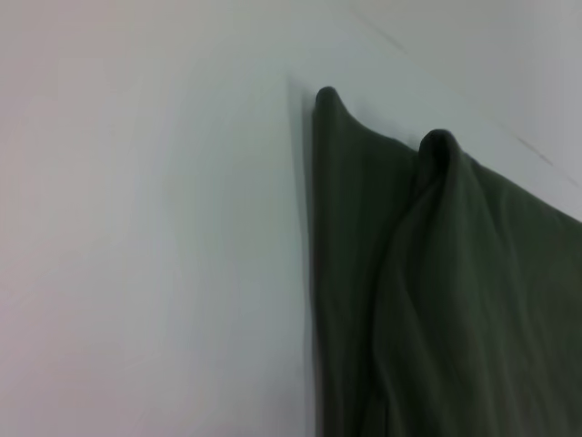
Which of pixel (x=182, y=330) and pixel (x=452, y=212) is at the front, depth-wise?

pixel (x=182, y=330)

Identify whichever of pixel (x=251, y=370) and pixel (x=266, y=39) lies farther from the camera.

pixel (x=266, y=39)

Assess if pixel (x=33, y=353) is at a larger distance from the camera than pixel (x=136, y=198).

Nope

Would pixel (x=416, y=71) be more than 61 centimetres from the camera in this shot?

Nope

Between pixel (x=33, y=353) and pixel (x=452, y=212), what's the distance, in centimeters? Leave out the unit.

18.5

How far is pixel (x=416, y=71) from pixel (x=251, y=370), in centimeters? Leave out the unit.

23.9

